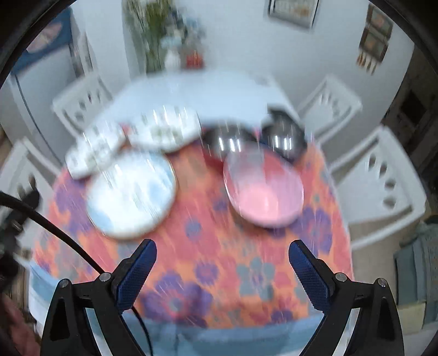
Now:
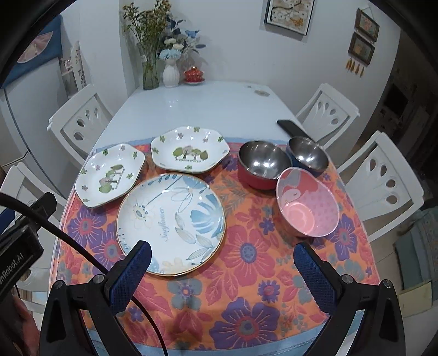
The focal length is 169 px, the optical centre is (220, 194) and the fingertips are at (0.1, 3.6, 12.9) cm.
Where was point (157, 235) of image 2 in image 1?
[118, 202]
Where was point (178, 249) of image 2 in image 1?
[131, 217]
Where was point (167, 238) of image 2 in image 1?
[125, 206]
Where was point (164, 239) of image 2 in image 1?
[122, 207]
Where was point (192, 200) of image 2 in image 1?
[153, 175]
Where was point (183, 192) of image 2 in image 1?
[147, 166]
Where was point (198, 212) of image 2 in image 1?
[156, 186]
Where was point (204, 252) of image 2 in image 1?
[151, 222]
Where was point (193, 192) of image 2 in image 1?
[156, 167]
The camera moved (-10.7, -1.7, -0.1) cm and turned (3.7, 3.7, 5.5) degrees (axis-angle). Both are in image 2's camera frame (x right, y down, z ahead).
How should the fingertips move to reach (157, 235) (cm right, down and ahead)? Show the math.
In image 1: (118, 202)
Lens distortion: too large to triangulate
Estimated depth: about 28.0 cm
Right of the camera: about -11.1 cm
Down from the camera: about 7.2 cm
Offset = (right, down, depth) - fingertips = (-11.1, 7.2, 28.0) - (0.1, 3.6, 12.9) = (-11.2, 3.6, 15.1) cm
Is that point where the fingertips would close? no
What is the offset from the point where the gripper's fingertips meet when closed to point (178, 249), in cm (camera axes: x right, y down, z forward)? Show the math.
In image 1: (131, 217)
Lens distortion: too large to triangulate
Estimated depth: about 27.0 cm
Right of the camera: about -7.1 cm
Down from the camera: about 9.3 cm
Offset = (right, down, depth) - fingertips = (-7.1, 9.3, 27.0) - (0.1, 3.6, 12.9) = (-7.2, 5.7, 14.1) cm
Is that point where the fingertips would close? no
